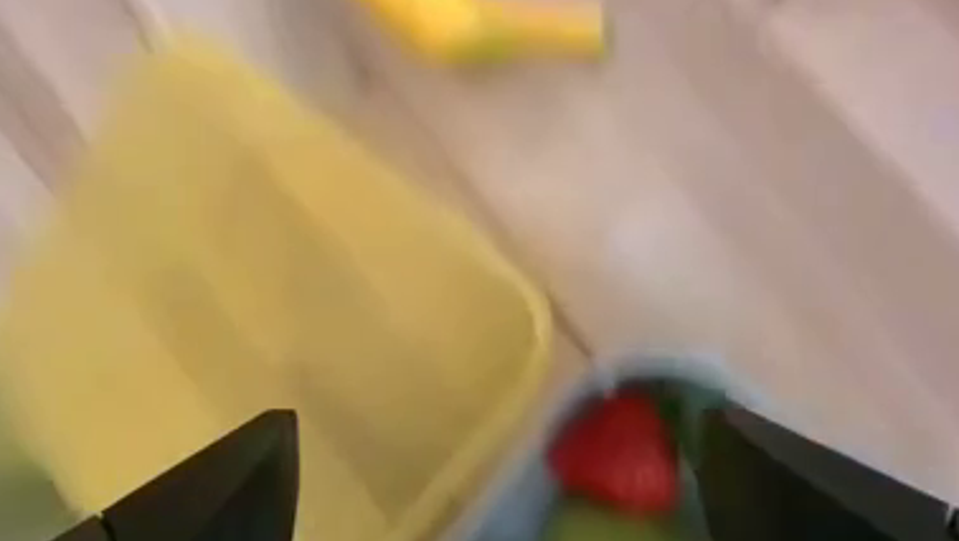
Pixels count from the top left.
Side to side, the width of the small red strawberry is about 3 centimeters.
Seen from the camera, the small red strawberry lies at a depth of 22 centimeters.
